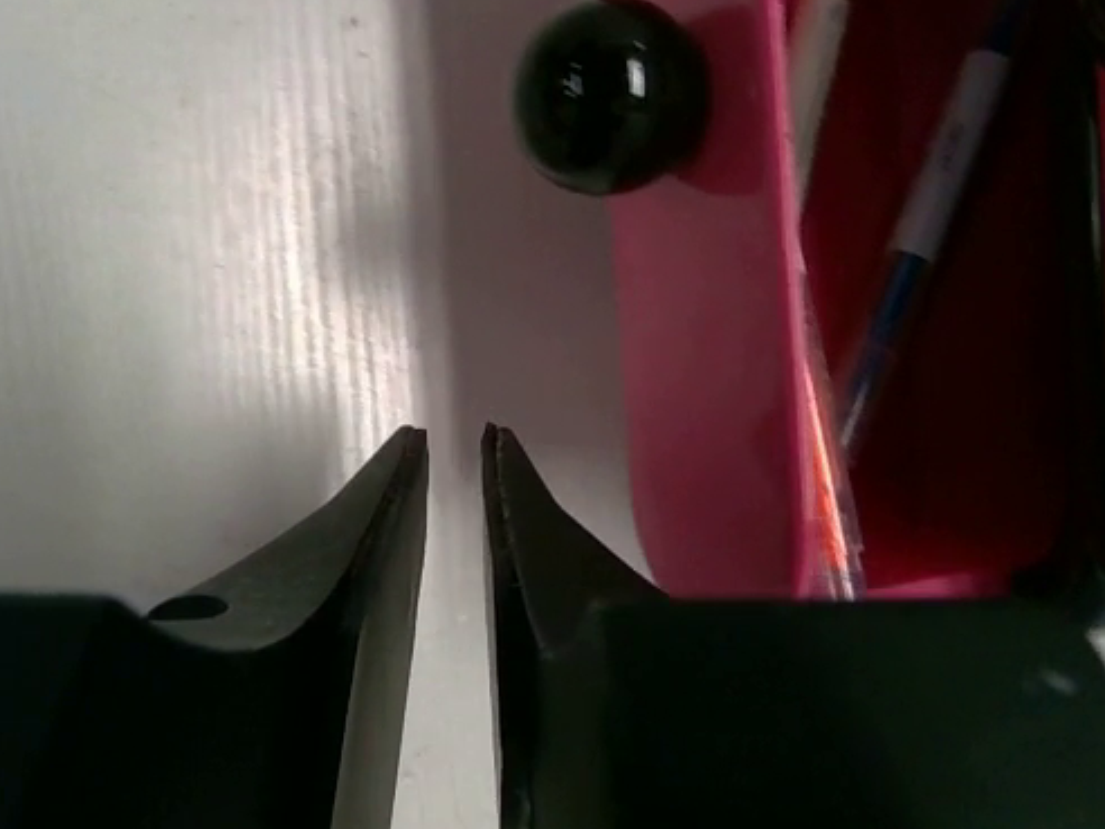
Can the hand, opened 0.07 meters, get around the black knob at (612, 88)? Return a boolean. true
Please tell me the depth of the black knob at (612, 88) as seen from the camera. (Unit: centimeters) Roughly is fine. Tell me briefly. From the lens, the black knob at (612, 88) is about 13 centimeters away.
